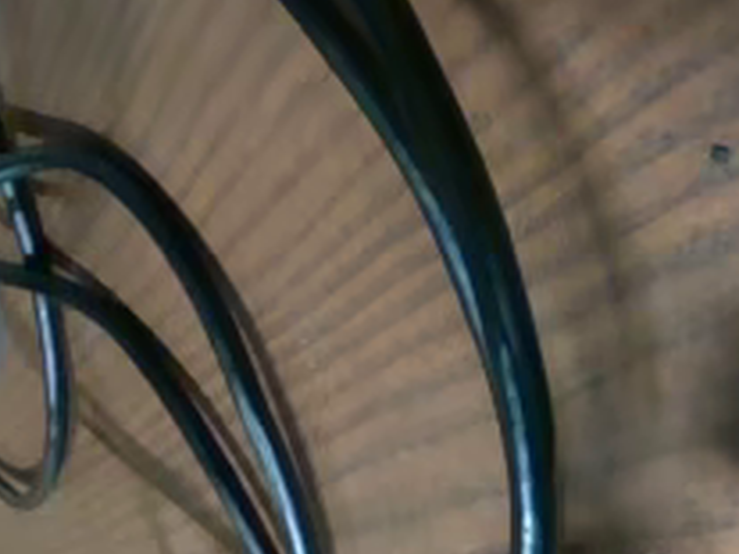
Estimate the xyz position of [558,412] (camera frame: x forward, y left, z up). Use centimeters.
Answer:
(12.7, -1.9, -1.4)

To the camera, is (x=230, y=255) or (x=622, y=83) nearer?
(x=622, y=83)

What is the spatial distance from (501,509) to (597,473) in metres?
0.018

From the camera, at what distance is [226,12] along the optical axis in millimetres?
140

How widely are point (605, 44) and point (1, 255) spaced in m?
0.160

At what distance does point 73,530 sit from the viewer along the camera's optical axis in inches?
10.92

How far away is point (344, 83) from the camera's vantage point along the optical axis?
4.70 inches

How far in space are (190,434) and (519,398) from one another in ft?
0.280

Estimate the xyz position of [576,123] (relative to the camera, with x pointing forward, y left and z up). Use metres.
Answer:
(0.108, -0.018, 0.014)

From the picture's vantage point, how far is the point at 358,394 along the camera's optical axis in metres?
0.154

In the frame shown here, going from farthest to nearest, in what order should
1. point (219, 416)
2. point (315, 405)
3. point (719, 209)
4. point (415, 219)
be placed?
point (219, 416) → point (315, 405) → point (415, 219) → point (719, 209)

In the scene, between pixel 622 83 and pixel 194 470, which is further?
pixel 194 470

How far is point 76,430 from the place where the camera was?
0.800ft

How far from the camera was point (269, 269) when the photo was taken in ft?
0.514

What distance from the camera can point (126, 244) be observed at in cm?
18.6

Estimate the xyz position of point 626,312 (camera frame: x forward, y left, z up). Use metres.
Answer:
(0.113, -0.024, -0.003)

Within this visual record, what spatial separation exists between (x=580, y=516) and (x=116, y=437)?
4.76 inches

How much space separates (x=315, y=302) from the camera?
15.1 centimetres

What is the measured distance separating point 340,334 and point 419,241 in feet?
0.080

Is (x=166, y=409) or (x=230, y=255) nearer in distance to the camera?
(x=230, y=255)

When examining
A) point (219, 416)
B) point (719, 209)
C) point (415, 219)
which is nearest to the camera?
point (719, 209)

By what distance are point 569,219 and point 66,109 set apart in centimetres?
9.8

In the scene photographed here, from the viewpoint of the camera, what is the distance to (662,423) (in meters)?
0.116
